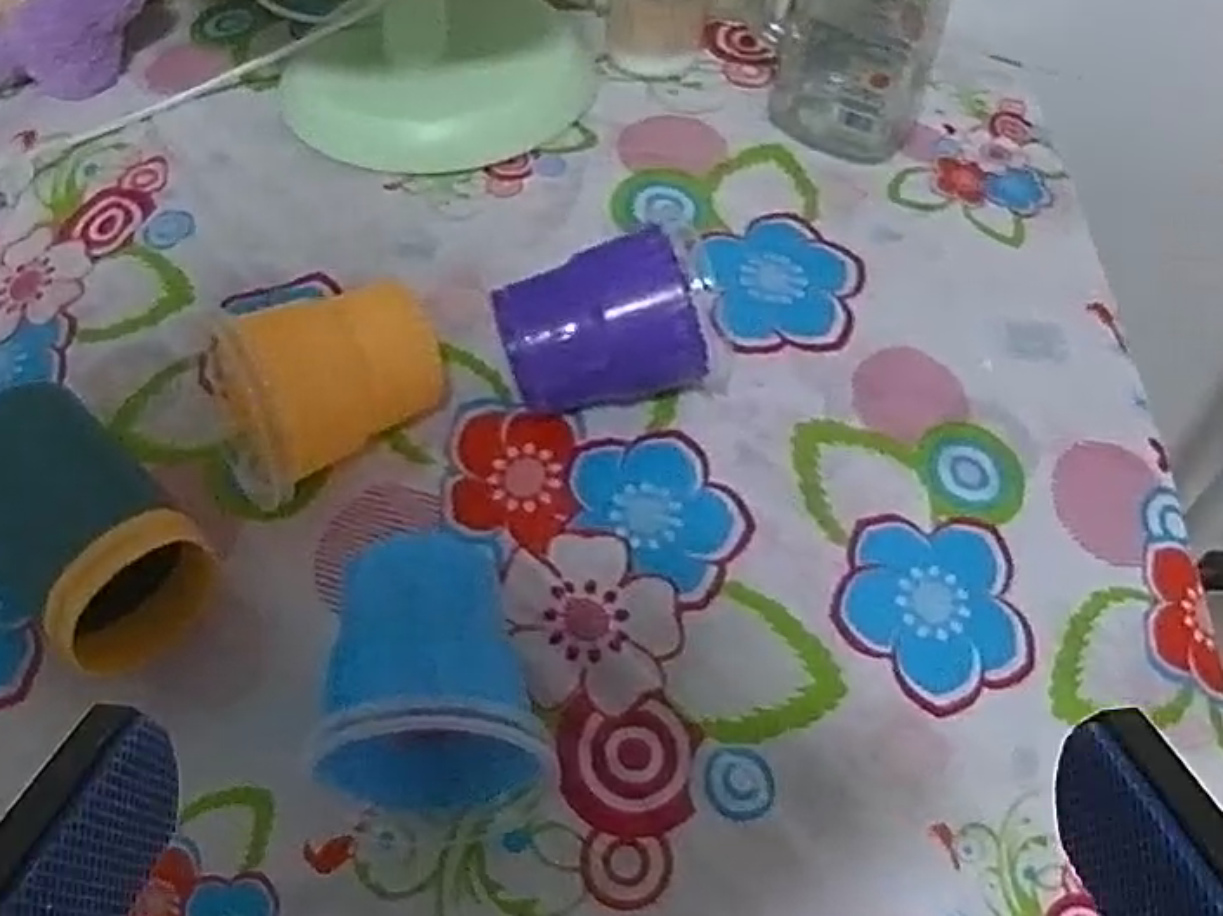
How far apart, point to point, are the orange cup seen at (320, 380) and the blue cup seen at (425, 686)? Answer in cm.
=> 13.0
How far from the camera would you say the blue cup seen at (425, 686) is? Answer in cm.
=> 28.3
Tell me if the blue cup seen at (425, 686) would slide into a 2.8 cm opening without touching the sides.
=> no
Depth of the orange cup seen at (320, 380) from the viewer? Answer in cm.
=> 36.5
